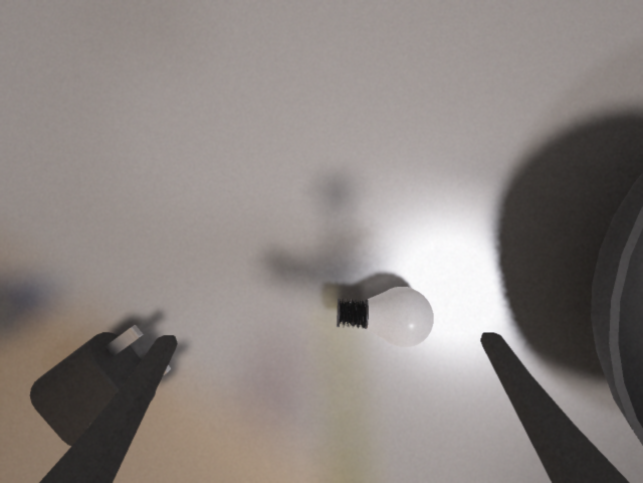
Q1. Depth reading at the spot at pixel (27, 329) in meters? Tell me briefly.
A1. Looks like 0.185 meters.

Q2. Depth reading at the spot at pixel (33, 444) in meters? Tell me briefly.
A2. Looks like 0.195 meters.

Q3. Depth reading at the bulb located at (391, 316) in meters? Tell me briefly.
A3. Looks like 0.150 meters.

Q4. Depth reading at the plug located at (85, 382) in meters? Tell me briefly.
A4. Looks like 0.161 meters.

Q5. Depth reading at the spot at pixel (633, 196) in meters? Tell me briefly.
A5. Looks like 0.121 meters.

Q6. Depth reading at the spot at pixel (343, 226) in meters? Tell me briefly.
A6. Looks like 0.170 meters.

Q7. Which of the spot at pixel (601, 273) or the spot at pixel (381, 374) is the shorter distance from the camera? Tell me briefly.
A7. Going with the spot at pixel (601, 273).

